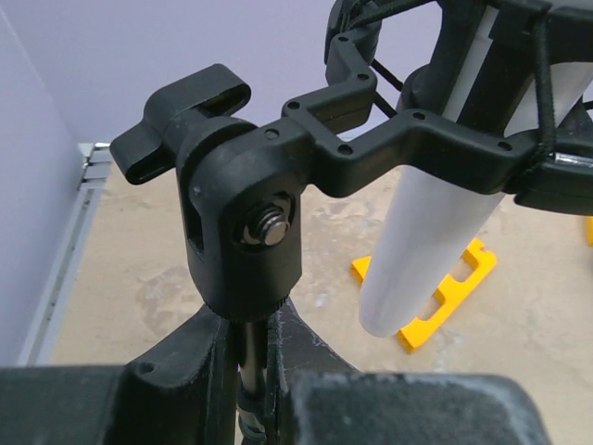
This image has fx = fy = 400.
The z-distance from the camera to point 353,363 is 34.0 cm.
The z-distance from the camera to point 16,409 is 3.1 cm.
The z-distance from the camera to point 184,28 is 41.6 cm.
The z-distance from the camera to point 68,24 is 40.6 cm.
The z-distance from the camera to point 436,353 is 34.5 cm.
